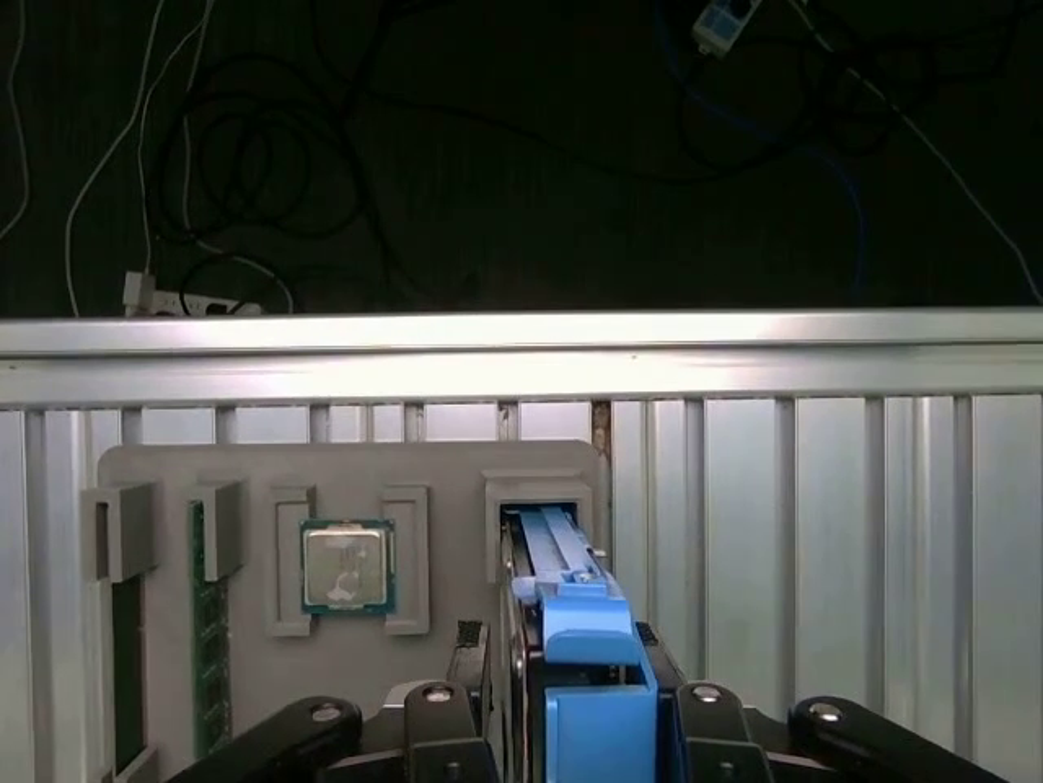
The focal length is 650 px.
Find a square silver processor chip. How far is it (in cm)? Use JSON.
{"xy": [349, 571], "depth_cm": 25.3}
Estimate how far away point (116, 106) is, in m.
1.088
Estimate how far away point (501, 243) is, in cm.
109.8
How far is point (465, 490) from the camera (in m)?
0.266
